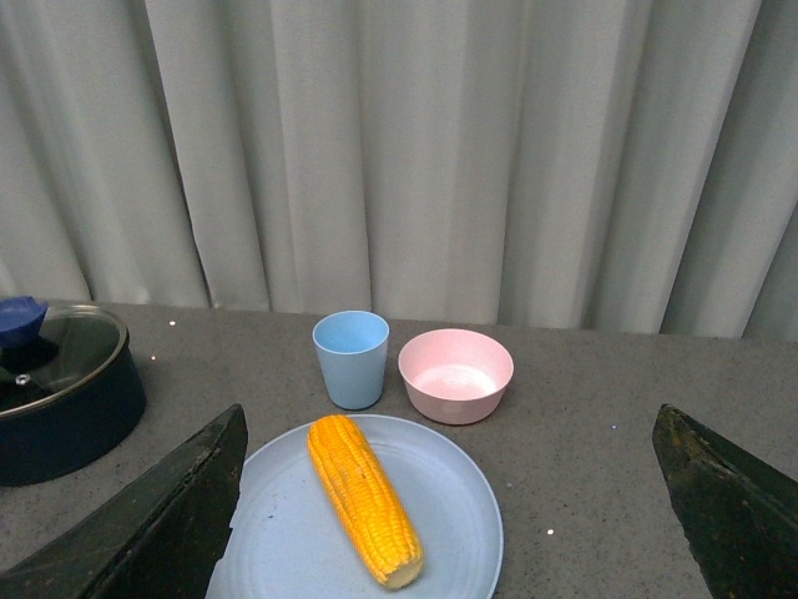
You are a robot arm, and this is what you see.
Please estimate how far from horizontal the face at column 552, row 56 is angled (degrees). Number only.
89
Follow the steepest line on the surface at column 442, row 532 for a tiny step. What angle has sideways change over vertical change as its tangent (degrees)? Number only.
89
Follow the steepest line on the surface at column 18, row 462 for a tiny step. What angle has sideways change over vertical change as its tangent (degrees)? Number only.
9
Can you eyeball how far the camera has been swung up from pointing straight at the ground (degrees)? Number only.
60
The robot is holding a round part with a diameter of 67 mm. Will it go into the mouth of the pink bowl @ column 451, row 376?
yes
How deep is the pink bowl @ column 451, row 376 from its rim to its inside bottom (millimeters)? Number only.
41
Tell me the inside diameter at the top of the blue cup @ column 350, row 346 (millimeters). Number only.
70
